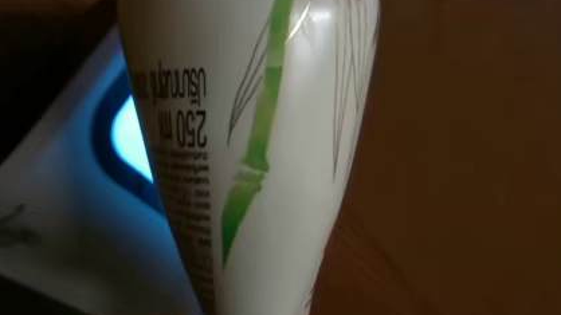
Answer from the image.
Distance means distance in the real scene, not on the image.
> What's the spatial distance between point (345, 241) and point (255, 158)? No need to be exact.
30 cm
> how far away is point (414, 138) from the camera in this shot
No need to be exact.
30 cm
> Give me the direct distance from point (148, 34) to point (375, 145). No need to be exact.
25 cm
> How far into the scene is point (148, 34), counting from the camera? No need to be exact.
7 cm
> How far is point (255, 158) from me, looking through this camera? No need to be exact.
7 cm
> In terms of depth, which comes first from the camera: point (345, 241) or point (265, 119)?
Point (265, 119)
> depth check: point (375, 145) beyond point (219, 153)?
Yep
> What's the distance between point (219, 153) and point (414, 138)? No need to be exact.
25 cm
